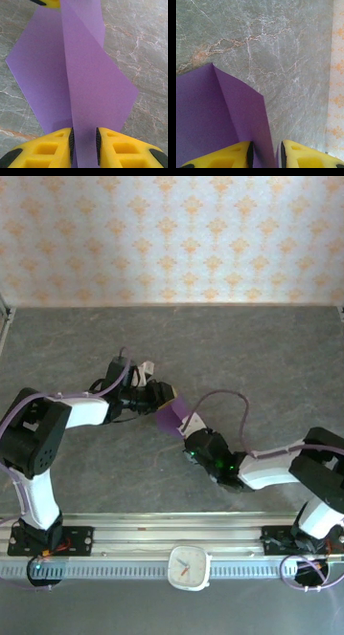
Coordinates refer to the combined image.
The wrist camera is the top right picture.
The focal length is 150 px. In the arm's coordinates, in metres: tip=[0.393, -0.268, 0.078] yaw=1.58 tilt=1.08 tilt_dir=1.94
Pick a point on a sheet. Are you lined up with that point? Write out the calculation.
Sheet: pixel (191, 115)
Going straight down, the gripper lands at: (206, 131)
Gap right in the picture ~ -0.012 m
Gap up in the picture ~ 0.017 m
Picture right, in the arm's axes = (cos(yaw), sin(yaw)) = (cos(1.58), sin(1.58)) = (-0.009, 1.000)
Picture up, in the arm's axes = (-sin(yaw), cos(yaw)) = (-1.000, -0.009)
Move = gap right * picture right + gap up * picture up = -0.012 * (-0.009, 1.000) + 0.017 * (-1.000, -0.009) = (-0.017, -0.012) m
New position = tip + move = (0.393, -0.268) + (-0.017, -0.012) = (0.376, -0.280) m
Distance to move = sqrt((-0.017)**2 + (-0.012)**2) = 0.021 m
Lined up (within 0.02 m)? 0.021 >= 0.02, so no
